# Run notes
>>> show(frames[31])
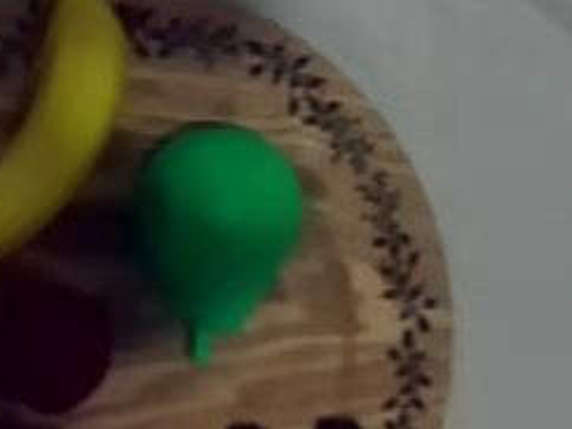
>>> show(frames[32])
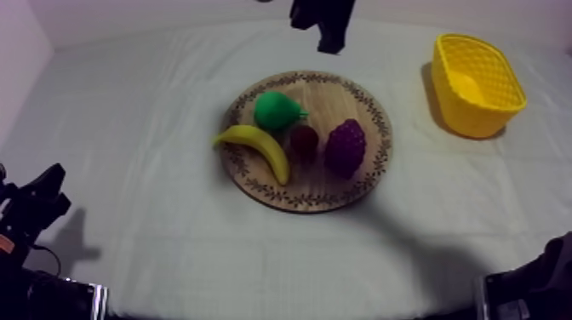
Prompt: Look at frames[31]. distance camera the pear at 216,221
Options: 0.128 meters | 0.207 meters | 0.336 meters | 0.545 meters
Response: 0.336 meters

